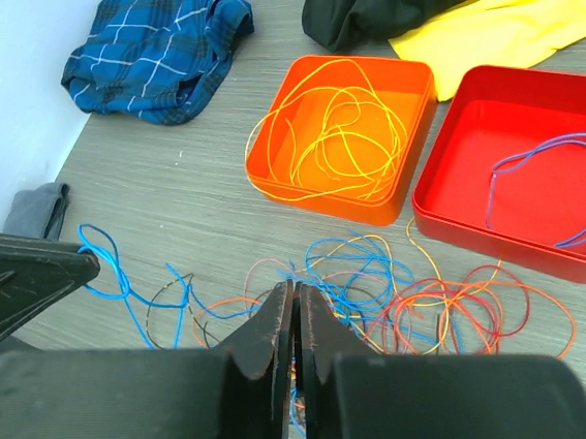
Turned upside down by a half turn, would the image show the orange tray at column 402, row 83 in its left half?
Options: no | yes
yes
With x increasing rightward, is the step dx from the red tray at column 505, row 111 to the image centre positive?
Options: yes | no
no
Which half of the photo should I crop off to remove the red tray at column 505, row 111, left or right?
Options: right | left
right
